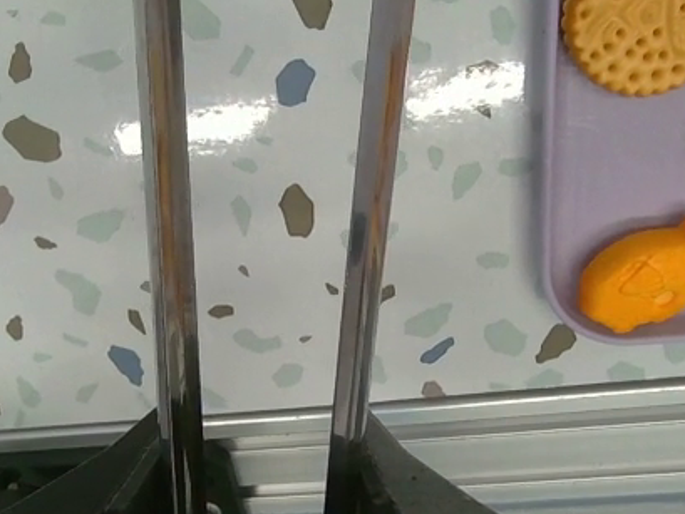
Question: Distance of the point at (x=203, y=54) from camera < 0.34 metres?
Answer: yes

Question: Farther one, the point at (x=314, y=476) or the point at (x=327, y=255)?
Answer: the point at (x=314, y=476)

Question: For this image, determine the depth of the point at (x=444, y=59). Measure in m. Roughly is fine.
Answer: ~0.21 metres

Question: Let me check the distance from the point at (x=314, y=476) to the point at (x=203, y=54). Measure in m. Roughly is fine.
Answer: ~0.19 metres

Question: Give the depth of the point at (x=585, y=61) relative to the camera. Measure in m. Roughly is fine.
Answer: ~0.20 metres

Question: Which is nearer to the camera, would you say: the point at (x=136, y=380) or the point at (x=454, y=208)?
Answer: the point at (x=454, y=208)

